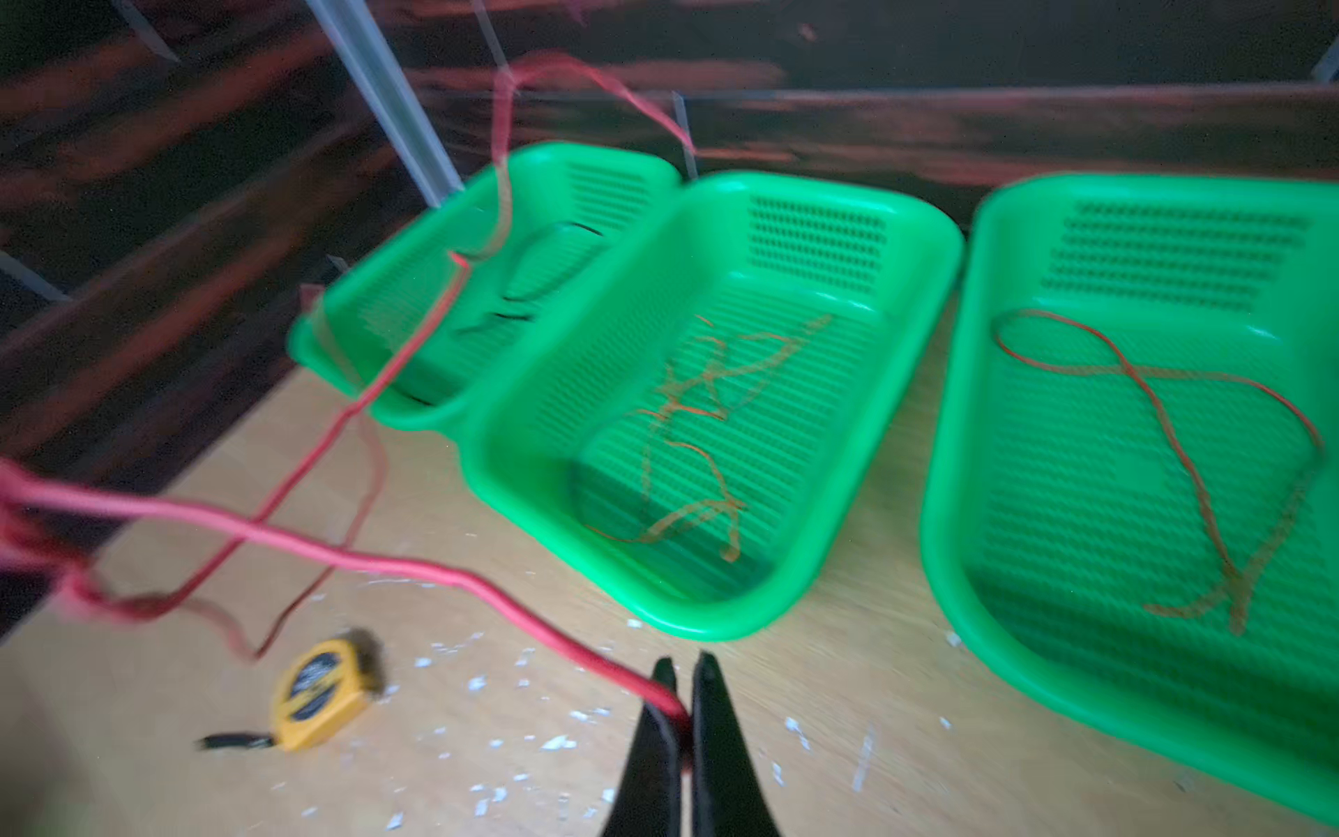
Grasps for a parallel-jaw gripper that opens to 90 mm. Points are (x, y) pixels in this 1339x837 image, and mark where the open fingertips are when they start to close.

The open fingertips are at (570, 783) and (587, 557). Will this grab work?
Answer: Yes

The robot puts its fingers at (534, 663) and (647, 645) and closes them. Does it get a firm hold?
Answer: No

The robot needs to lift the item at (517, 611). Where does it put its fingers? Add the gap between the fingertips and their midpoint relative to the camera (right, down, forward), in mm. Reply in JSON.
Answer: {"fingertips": [[547, 712], [604, 597]], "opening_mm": 27, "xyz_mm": [-26, 56, 116]}

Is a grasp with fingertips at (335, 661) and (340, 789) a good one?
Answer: No

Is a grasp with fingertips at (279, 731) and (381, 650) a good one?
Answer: Yes

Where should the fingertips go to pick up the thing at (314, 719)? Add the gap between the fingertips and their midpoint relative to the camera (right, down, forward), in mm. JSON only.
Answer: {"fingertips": [[334, 755], [339, 631]], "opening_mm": 83, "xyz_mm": [-255, 189, 342]}

